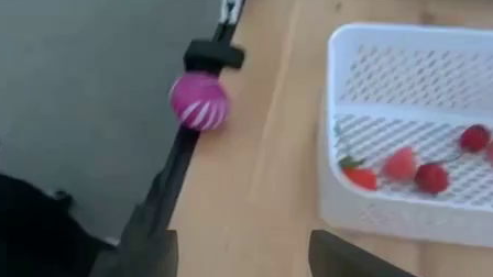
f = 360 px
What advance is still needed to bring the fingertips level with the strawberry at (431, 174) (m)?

0.169 m.

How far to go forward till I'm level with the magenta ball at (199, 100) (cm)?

21.2 cm.

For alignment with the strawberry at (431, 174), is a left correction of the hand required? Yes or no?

No.

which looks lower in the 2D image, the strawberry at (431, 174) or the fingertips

The fingertips.

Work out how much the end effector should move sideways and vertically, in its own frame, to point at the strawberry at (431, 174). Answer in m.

0.160 m right, then 0.039 m down.

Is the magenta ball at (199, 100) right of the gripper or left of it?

Left.

